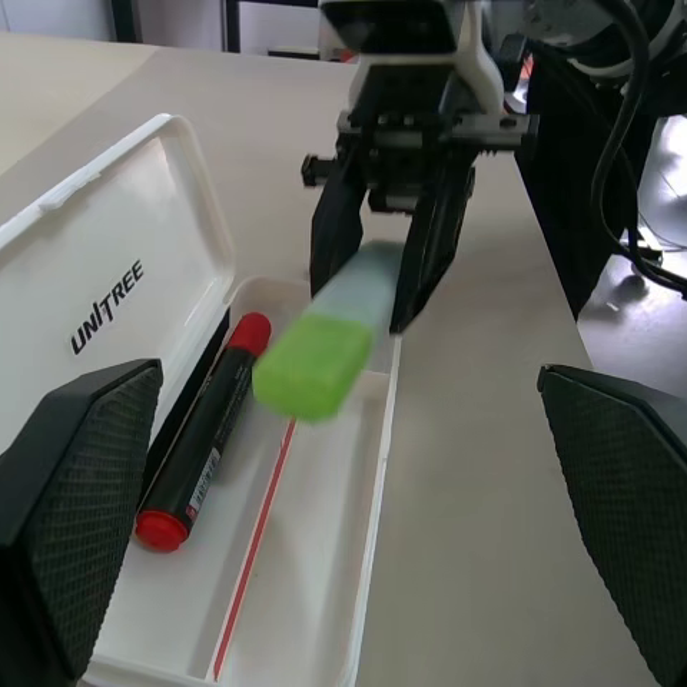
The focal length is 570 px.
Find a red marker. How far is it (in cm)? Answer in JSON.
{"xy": [169, 511], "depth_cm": 18.3}
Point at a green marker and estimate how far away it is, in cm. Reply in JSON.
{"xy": [304, 378], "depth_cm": 14.8}
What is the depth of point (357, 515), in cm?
20.1
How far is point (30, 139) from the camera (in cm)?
47.5
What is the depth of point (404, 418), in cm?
23.9
